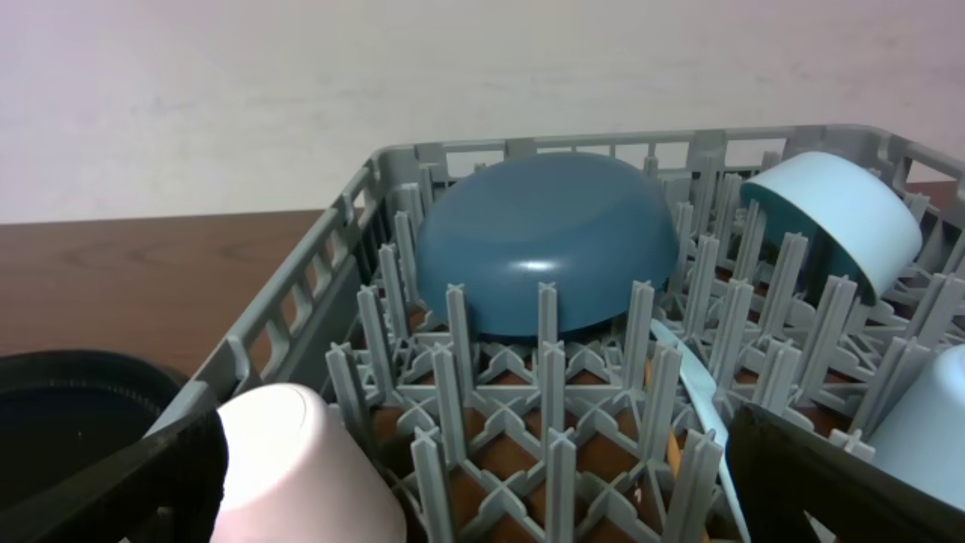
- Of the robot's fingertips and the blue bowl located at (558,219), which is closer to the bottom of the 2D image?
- The robot's fingertips.
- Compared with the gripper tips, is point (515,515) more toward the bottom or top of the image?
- Bottom.
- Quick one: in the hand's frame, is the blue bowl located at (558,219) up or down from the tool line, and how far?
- Down 31 mm.
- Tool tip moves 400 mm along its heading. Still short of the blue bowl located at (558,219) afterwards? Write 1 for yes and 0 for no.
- 0
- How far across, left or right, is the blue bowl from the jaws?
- Right 50 mm.
